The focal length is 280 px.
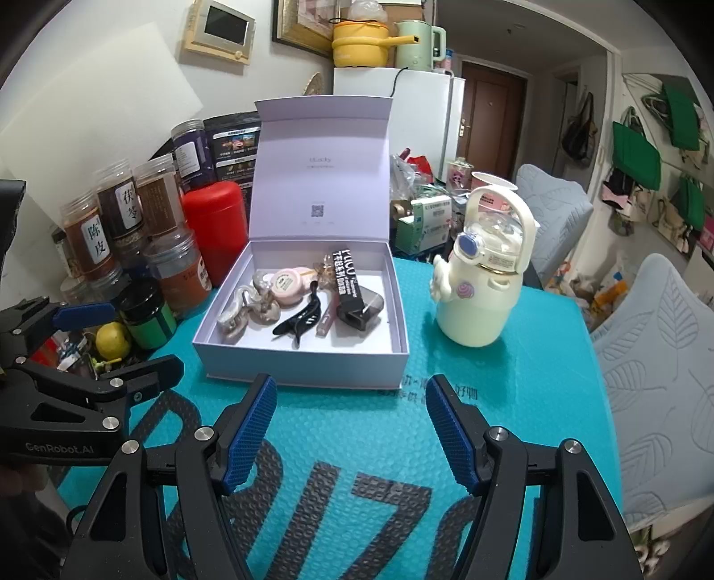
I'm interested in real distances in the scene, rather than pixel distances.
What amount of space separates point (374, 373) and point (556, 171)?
10.321 ft

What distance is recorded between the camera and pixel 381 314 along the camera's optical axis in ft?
1.199

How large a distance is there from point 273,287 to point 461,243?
24.5 centimetres

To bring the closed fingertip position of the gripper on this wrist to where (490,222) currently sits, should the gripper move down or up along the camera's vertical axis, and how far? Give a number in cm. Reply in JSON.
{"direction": "up", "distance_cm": 12.4}

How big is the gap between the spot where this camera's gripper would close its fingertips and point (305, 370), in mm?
144

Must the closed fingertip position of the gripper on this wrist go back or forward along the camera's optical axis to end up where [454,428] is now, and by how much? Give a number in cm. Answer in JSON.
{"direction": "back", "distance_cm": 4.5}

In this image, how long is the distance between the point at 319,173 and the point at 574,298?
6.430ft

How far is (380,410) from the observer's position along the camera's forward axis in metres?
0.263

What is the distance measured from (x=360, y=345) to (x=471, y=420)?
24.4cm

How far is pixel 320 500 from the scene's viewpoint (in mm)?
190

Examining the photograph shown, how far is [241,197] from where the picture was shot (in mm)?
370

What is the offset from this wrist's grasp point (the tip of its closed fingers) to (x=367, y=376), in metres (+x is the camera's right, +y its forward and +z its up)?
(0.014, 0.139, -0.036)

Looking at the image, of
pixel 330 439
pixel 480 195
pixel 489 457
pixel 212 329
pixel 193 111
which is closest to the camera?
pixel 489 457

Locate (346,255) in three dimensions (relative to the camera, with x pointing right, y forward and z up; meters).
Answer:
(-0.008, 0.377, 0.068)

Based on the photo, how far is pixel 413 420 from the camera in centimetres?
25.4

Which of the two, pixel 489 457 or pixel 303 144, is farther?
pixel 303 144

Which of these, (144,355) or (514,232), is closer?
(514,232)

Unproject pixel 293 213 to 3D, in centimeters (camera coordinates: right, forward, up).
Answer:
(-9.1, 40.4, 14.2)

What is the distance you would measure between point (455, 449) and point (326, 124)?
47.6 centimetres

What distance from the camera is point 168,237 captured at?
0.298m

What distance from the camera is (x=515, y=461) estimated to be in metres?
0.062

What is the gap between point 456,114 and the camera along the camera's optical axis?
0.794m

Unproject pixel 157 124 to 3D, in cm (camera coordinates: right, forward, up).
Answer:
(-31.8, 29.0, 29.4)

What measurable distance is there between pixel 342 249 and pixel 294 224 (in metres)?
0.084

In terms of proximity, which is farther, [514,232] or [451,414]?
[514,232]

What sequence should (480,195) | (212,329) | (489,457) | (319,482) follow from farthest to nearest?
1. (212,329)
2. (480,195)
3. (319,482)
4. (489,457)

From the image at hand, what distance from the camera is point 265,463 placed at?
21.3cm
